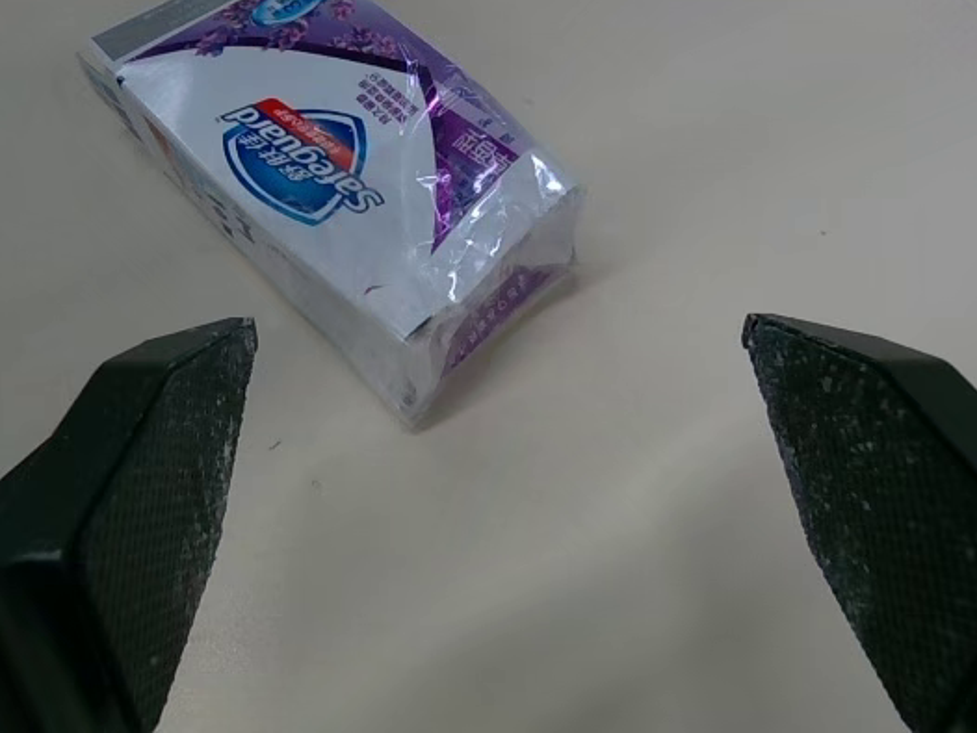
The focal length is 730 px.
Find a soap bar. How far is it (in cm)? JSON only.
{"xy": [396, 203], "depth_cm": 14.3}
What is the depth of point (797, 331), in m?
0.090
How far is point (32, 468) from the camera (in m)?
0.062
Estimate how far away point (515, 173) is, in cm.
14.6
